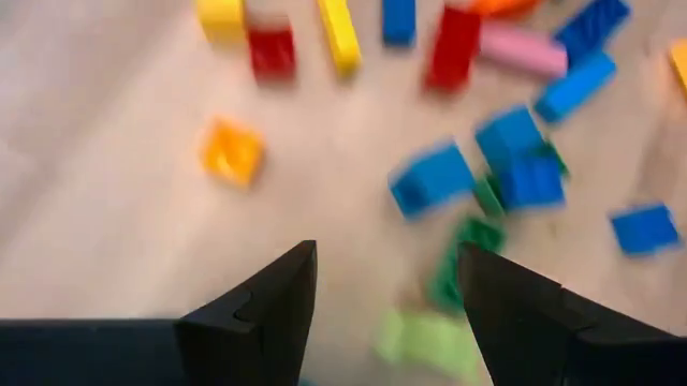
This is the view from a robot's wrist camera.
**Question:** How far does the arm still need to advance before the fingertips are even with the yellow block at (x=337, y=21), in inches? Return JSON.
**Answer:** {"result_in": 7.0}

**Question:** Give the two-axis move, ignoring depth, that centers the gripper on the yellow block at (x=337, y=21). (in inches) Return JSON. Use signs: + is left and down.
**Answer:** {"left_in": 0.7, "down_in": -3.5}

